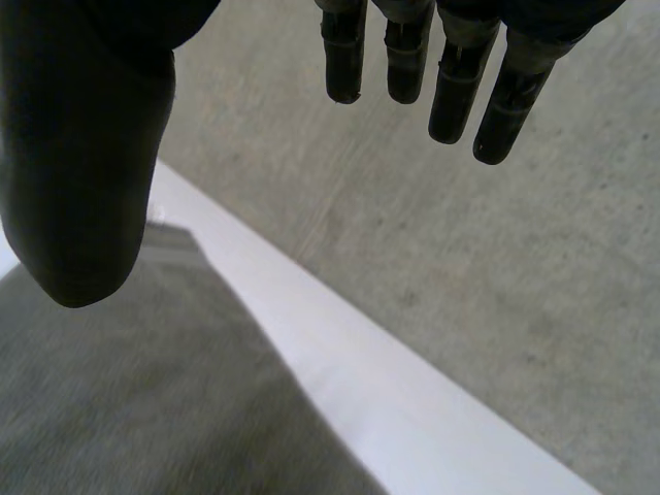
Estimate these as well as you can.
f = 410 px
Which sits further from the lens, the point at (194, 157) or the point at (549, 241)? Checking the point at (549, 241) against the point at (194, 157), the farther from the camera turns out to be the point at (194, 157).
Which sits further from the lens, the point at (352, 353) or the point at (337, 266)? Checking the point at (337, 266) against the point at (352, 353), the farther from the camera turns out to be the point at (337, 266).
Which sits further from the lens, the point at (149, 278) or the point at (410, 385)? Checking the point at (410, 385) against the point at (149, 278), the farther from the camera turns out to be the point at (410, 385).
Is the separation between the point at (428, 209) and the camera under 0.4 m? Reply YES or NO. NO
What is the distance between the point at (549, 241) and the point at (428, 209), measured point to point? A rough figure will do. The 3D distance between the point at (549, 241) and the point at (428, 209) comes to 0.18 m.
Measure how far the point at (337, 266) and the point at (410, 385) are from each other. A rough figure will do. The Euclidean distance from the point at (337, 266) to the point at (410, 385) measures 0.24 m.
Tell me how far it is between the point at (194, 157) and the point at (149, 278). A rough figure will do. A string stretched from the point at (194, 157) to the point at (149, 278) would measure 0.38 m.
